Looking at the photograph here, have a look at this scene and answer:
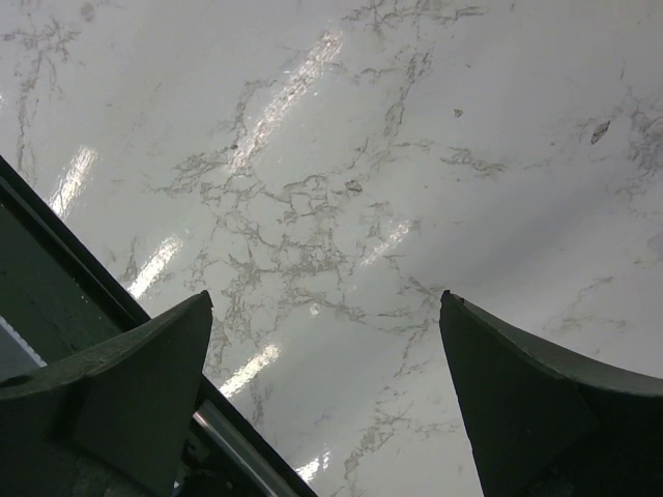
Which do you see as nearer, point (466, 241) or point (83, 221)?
point (466, 241)

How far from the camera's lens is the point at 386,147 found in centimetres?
27.1

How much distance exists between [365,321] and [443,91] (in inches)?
6.74

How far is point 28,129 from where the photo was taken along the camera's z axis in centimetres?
35.8

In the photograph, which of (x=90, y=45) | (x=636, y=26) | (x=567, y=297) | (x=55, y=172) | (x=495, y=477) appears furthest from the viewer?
(x=55, y=172)

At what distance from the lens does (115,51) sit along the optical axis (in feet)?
1.017

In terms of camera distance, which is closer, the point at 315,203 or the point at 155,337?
the point at 155,337

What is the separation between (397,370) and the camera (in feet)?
1.038

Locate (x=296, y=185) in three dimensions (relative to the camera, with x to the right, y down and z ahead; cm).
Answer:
(-2.4, -4.7, 29.7)

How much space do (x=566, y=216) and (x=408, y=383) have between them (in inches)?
6.52

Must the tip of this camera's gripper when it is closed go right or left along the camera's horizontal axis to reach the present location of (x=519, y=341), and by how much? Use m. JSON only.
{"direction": "right", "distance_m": 0.048}

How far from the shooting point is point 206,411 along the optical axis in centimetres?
39.3

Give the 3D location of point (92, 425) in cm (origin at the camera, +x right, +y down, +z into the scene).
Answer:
(-4.5, 3.3, 7.5)

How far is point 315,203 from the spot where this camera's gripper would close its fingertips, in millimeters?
158

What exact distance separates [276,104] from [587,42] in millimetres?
192

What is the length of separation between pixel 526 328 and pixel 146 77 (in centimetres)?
33.5

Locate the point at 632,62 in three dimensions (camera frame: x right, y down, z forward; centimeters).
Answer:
(16.6, -10.2, 22.0)

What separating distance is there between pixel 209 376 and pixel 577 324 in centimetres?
30.4

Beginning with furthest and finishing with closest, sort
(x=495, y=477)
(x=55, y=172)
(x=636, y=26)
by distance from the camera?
(x=55, y=172) → (x=636, y=26) → (x=495, y=477)

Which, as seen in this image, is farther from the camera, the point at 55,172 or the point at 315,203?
the point at 55,172

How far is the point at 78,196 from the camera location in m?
0.362

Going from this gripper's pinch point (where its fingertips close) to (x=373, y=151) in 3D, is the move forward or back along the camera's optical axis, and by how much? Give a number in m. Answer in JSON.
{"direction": "forward", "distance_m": 0.125}

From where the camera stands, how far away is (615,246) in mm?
247

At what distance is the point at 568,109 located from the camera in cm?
23.5

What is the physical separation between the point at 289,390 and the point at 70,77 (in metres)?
0.320

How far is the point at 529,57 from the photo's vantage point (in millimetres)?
233

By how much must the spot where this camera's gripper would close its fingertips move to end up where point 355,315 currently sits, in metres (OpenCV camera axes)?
(0.022, 0.030, 0.164)
